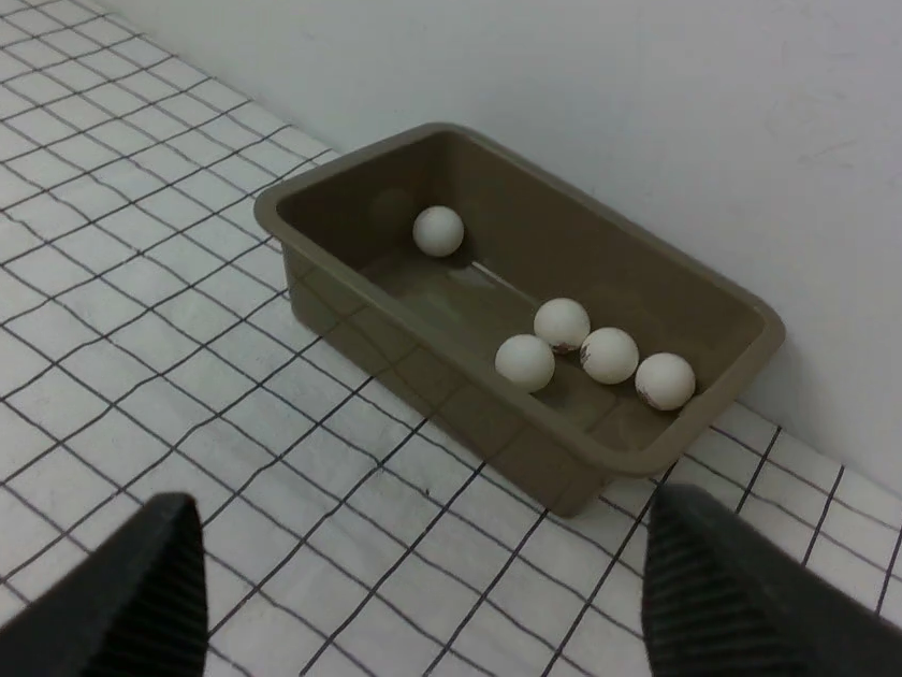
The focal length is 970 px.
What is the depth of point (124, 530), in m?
0.104
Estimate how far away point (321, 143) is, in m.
0.858
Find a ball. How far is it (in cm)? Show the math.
Position in the image: (526, 363)
Edge pixels: (501, 345), (552, 376)
Apparent span = √((552 - 501)² + (376 - 345)²) = 60 px
Physical span ≈ 4.0 cm
Distance from the camera = focal length × physical span / apparent span = 970 × 4.0 / 60 = 64.7 cm
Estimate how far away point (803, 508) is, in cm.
64.2
